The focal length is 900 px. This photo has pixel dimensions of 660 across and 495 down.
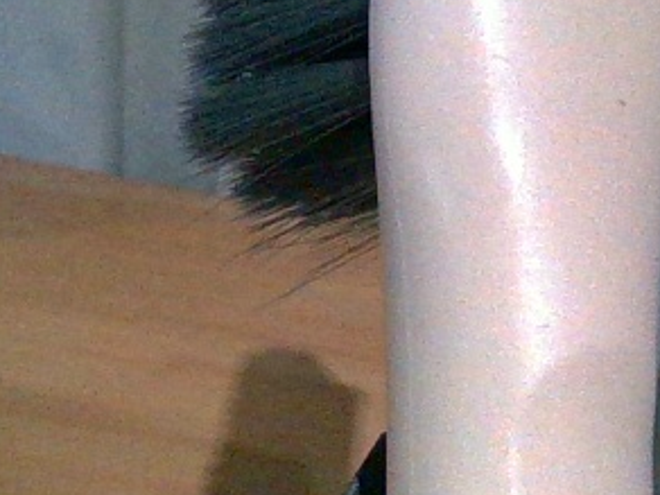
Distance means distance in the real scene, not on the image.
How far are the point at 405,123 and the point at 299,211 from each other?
29 millimetres

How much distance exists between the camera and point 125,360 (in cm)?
48.1

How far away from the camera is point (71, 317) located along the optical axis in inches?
20.36

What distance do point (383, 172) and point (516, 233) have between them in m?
0.015

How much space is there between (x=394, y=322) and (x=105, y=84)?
62.8 cm

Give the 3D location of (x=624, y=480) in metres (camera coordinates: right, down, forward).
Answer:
(0.024, 0.019, 0.070)

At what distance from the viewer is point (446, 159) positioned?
0.241 ft

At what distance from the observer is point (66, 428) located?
428 mm

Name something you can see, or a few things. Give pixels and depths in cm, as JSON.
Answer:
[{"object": "brush", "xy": [514, 166], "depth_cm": 7.1}, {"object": "dark bristles", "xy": [288, 3], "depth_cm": 10.1}]

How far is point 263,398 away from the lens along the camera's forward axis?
1.514 ft

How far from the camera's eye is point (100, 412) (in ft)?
1.445

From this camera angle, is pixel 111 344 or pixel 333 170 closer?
pixel 333 170

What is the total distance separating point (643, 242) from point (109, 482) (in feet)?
1.183

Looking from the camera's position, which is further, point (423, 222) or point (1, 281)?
point (1, 281)

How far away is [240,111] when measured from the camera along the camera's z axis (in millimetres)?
102

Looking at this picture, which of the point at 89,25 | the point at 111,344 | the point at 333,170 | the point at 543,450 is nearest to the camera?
the point at 543,450

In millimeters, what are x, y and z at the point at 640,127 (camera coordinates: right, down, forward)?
(26, -10, 74)

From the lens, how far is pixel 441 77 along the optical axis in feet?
0.244
